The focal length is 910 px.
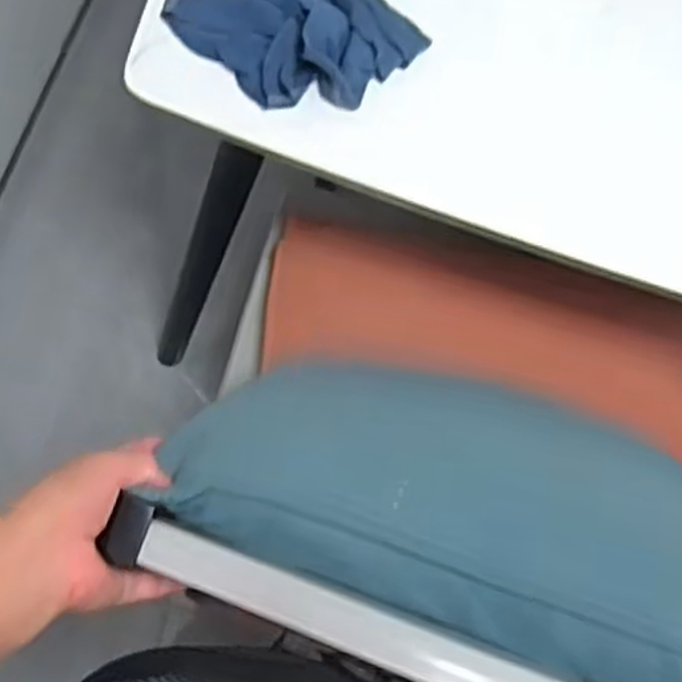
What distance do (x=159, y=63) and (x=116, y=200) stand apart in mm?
802

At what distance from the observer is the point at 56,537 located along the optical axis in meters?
0.433

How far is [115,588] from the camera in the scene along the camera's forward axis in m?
0.472

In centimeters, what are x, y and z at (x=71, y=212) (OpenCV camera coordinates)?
(-46.7, -22.2, 149.4)

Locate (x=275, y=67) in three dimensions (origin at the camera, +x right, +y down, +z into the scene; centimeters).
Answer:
(-5.7, -22.7, 73.7)

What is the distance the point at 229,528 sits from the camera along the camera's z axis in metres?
0.510

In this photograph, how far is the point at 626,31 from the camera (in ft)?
2.772

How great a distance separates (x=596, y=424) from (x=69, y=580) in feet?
1.443

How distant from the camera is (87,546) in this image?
44.7 centimetres

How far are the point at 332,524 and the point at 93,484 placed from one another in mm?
129

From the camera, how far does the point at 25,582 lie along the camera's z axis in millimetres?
416

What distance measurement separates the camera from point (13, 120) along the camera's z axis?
1393 millimetres

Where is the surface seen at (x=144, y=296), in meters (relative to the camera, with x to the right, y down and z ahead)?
(-0.346, -0.079, 1.537)

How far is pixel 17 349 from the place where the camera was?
4.838 feet

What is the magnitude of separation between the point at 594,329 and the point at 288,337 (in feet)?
1.083

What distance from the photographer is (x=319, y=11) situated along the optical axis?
2.355 feet
